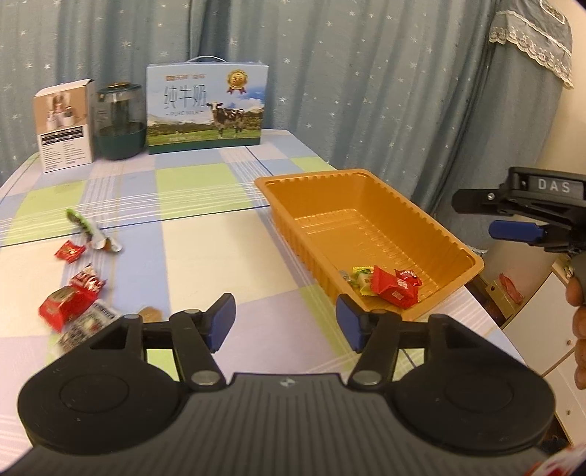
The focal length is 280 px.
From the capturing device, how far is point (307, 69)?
77.3 centimetres

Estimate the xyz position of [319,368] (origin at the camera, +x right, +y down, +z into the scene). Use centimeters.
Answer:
(2.6, 12.5, 24.3)

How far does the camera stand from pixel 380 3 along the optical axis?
2.266ft

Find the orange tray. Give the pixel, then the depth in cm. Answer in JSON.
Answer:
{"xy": [435, 227], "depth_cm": 35.8}

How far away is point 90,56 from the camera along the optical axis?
18.68 inches

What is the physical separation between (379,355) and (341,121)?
98.0cm

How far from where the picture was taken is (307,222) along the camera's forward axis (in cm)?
42.8

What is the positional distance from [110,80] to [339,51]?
733 millimetres

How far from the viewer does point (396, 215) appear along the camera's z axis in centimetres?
41.4

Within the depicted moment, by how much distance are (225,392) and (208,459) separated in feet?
0.065

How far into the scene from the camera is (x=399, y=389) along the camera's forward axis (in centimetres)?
5.4

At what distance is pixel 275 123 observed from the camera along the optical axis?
33.07 inches

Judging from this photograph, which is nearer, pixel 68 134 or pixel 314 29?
pixel 68 134

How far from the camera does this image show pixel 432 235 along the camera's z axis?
361 mm

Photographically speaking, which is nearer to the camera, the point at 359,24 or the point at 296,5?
the point at 296,5

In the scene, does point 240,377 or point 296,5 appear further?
point 296,5

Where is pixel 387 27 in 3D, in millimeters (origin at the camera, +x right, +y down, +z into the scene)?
(362, -788, 766)

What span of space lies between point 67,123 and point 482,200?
0.698 meters
